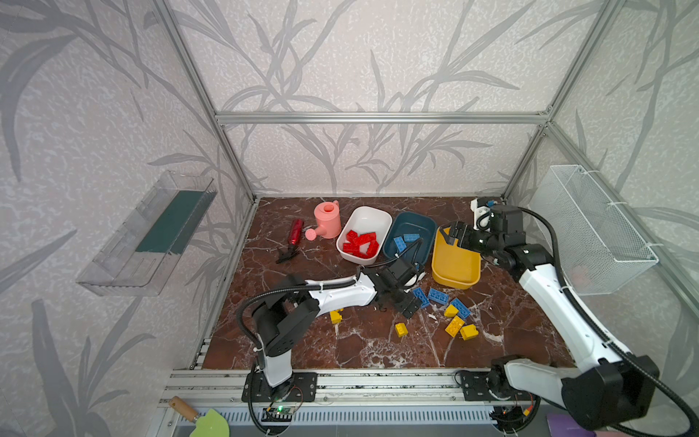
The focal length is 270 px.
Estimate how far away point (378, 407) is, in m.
0.736
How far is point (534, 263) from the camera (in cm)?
52.6
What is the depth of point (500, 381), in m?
0.661
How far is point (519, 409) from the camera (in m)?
0.728
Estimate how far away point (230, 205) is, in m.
1.116
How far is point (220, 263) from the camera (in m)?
1.033
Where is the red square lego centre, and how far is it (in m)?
(351, 236), 1.039 m
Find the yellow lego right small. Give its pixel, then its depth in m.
(451, 311), 0.869 m
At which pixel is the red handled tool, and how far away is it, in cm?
(296, 227), 106.1 cm
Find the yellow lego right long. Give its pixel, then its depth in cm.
(453, 328), 84.9 cm
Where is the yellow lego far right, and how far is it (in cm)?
(470, 331), 83.0 cm
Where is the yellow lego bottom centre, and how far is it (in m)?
(401, 330), 0.829 m
